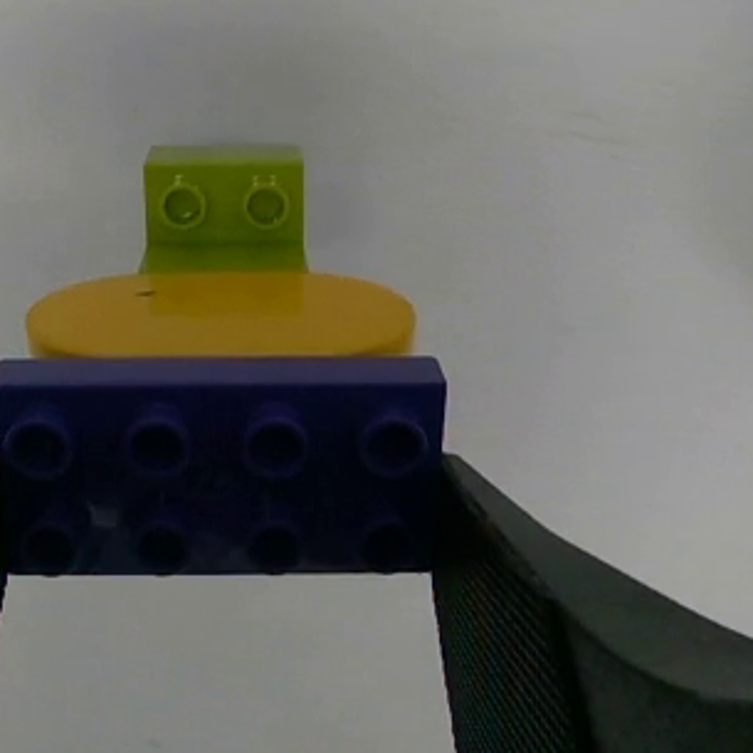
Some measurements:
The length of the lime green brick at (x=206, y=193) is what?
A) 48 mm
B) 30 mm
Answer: B)
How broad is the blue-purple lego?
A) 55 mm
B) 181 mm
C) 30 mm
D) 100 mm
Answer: C)
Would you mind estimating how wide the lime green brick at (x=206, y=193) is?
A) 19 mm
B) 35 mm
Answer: A)
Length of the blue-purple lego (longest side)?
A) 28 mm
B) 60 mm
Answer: B)
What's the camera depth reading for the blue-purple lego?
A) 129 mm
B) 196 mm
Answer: A)
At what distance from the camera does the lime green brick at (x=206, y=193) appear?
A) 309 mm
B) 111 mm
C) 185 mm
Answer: C)
